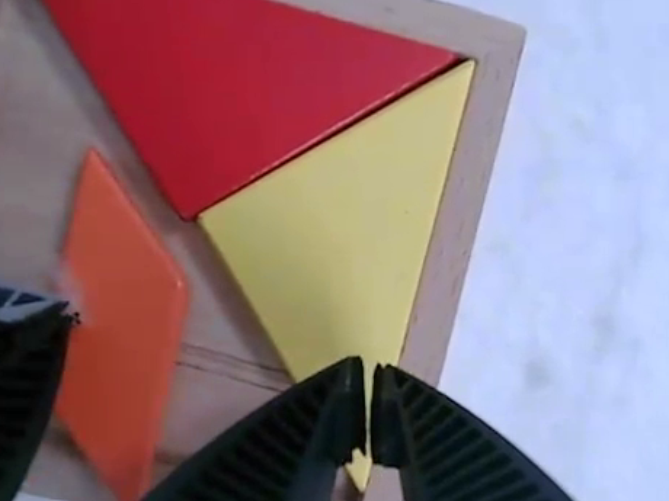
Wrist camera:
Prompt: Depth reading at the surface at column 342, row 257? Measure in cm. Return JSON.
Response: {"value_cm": 13.8}

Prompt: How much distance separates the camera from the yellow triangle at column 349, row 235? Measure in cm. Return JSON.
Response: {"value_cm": 13.8}

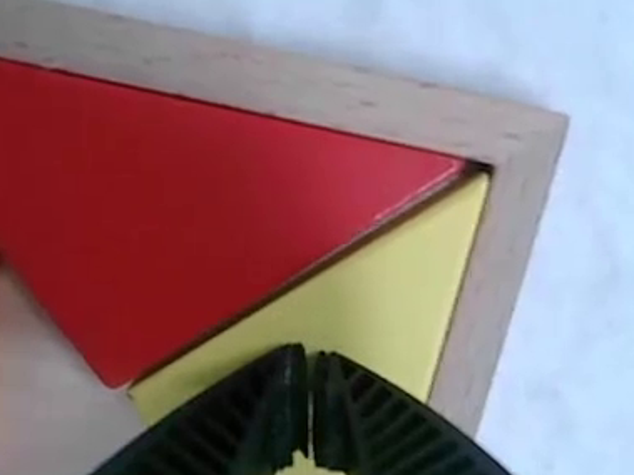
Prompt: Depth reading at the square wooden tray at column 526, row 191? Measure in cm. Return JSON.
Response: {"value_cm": 11.3}

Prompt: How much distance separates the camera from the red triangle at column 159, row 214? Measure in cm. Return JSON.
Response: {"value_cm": 11.5}

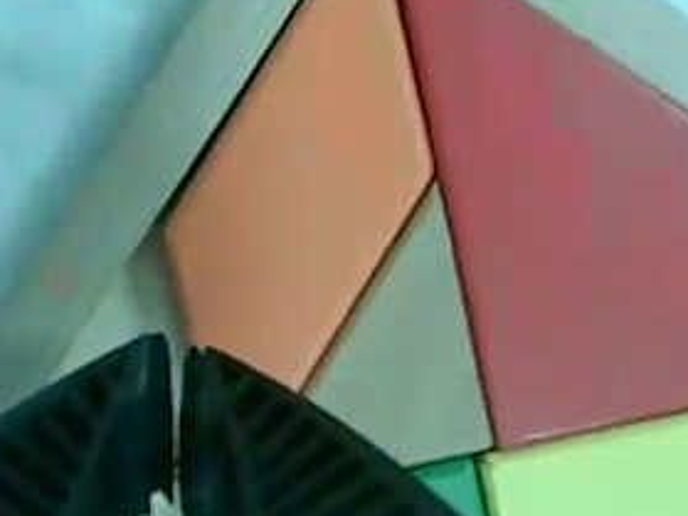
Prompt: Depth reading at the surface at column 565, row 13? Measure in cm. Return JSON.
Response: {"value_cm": 13.9}

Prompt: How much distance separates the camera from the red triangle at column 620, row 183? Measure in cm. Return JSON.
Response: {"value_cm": 14.1}

